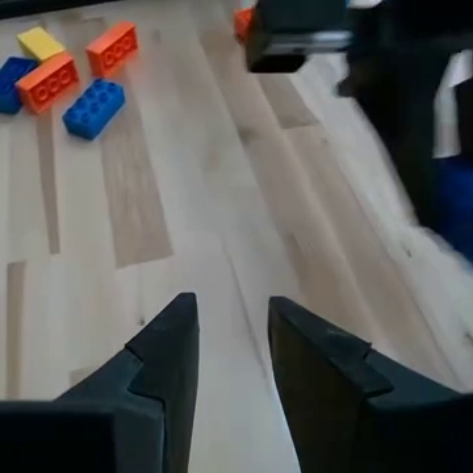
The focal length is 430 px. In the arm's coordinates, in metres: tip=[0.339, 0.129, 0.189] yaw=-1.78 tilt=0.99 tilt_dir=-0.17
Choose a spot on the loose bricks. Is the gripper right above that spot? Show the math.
Loose bricks: pixel (62, 72)
Spot straight below the gripper: (232, 451)
Offset right in the picture ≈ -0.159 m
Offset up in the picture ≈ 0.356 m
Picture right, in the arm's axes = (cos(yaw), sin(yaw)) = (cos(-1.78), sin(-1.78)) = (-0.208, -0.978)
Picture up, in the arm's axes = (-sin(yaw), cos(yaw)) = (0.978, -0.208)
Move = offset right * picture right + offset up * picture up = -0.159 * (-0.208, -0.978) + 0.356 * (0.978, -0.208) = (0.381, 0.081) m
New position = tip + move = (0.339, 0.129) + (0.381, 0.081) = (0.720, 0.210) m
Distance to move = sqrt(0.381^2 + 0.081^2) = 0.390 m
Lined up (within 0.02 m)? 0.390 >= 0.02, so no
